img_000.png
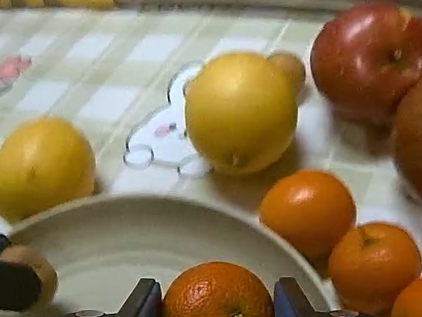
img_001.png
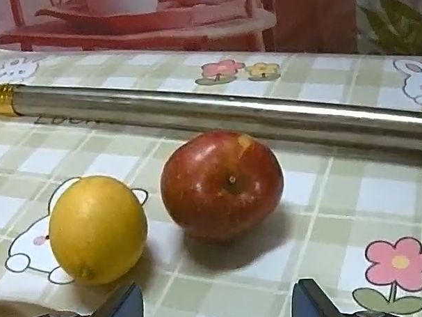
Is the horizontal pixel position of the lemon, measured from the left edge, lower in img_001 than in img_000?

yes

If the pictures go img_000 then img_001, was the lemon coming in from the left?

no

